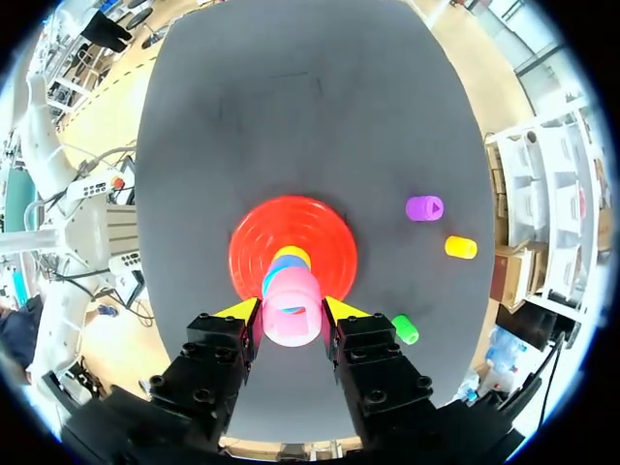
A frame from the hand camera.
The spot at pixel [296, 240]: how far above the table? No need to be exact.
approximately 1 in

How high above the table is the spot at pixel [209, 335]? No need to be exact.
approximately 8 in

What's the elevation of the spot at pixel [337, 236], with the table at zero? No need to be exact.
approximately 1 in

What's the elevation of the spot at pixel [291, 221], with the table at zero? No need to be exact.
approximately 1 in

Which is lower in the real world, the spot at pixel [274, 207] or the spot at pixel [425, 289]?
the spot at pixel [425, 289]

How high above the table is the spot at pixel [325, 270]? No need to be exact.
approximately 1 in

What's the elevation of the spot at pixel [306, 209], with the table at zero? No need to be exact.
approximately 1 in

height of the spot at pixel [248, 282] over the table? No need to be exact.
approximately 1 in

